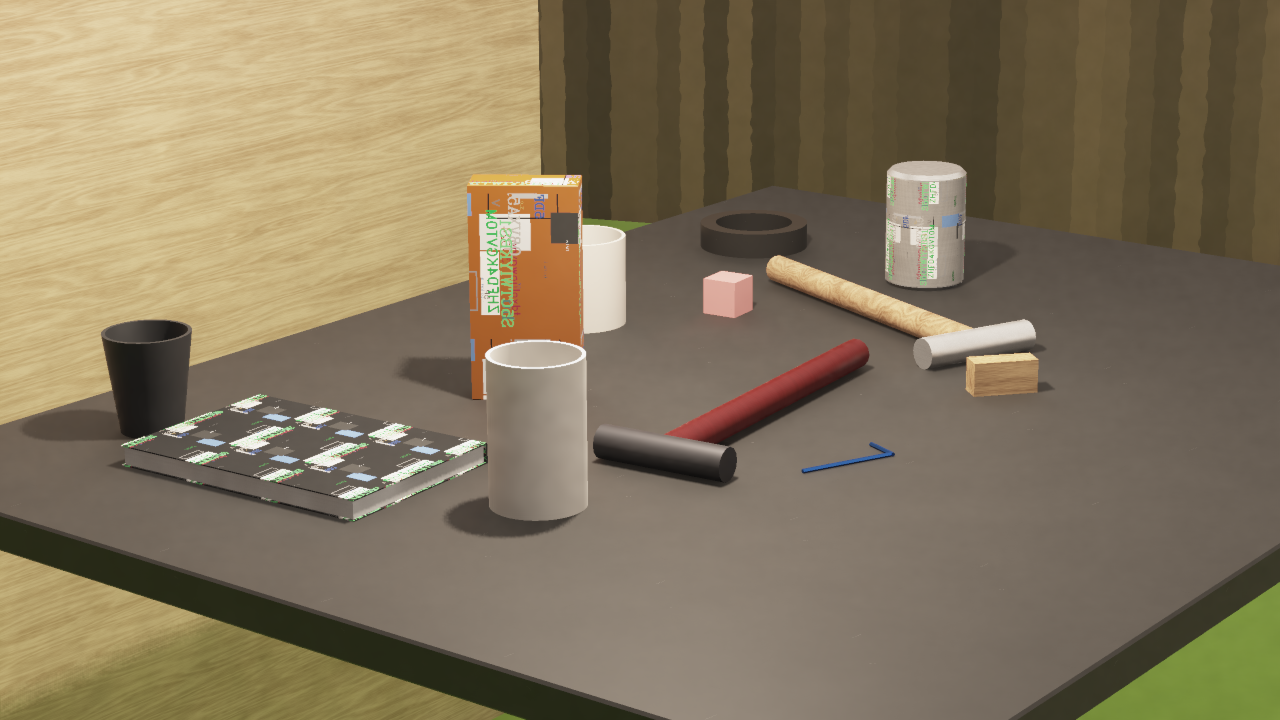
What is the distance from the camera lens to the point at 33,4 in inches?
98.54

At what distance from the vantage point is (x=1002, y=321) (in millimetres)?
2390

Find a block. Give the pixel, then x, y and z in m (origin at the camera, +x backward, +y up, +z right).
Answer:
(1002,374), at (-2.171, -0.012, 0.295)

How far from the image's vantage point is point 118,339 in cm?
209.8

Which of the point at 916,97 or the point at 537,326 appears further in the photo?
the point at 916,97

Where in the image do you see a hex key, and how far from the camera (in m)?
(853, 461), 2.009 m

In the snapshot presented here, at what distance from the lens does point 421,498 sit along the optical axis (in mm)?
1941

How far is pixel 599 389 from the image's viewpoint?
219.8cm

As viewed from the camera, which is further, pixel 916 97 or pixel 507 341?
pixel 916 97

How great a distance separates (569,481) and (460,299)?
1.995 feet

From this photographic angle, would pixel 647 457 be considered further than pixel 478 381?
No

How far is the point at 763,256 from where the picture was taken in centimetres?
261.5

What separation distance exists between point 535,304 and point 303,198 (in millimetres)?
751

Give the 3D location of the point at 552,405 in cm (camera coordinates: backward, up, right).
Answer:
(-187.2, -3.2, -6.1)

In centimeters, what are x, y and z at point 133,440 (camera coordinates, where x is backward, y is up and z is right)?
(-202.3, -6.1, -38.4)

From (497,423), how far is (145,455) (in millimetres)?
295

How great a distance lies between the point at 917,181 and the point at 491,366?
70.5 cm

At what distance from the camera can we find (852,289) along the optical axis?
7.901 ft

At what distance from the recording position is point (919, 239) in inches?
97.45
